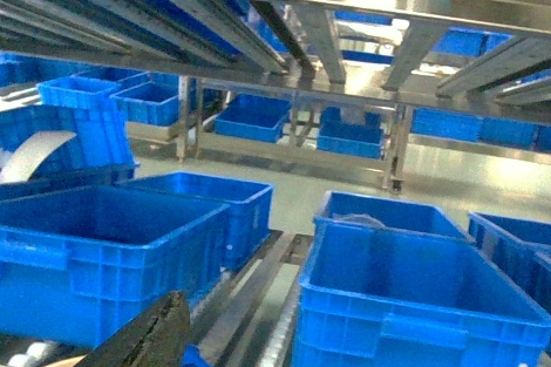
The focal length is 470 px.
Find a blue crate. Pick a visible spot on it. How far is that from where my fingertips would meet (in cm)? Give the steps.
Where the fingertips would meet: pixel (360, 321), depth ≈ 10.1 cm
Blue crate: pixel (408, 315), depth ≈ 56.9 cm
Forward = object depth - fingertip depth = 56.9 - 10.1 = 46.8 cm
Right of the fingertips ≈ 10.0 cm
Down from the fingertips ≈ 10.0 cm
Straight-line distance = √(forward² + right² + down²) = √(46.8² + 10.0² + 10.0²) = 48.9 cm
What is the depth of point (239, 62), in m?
1.34
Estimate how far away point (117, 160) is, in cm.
140.6
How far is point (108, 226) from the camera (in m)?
1.07
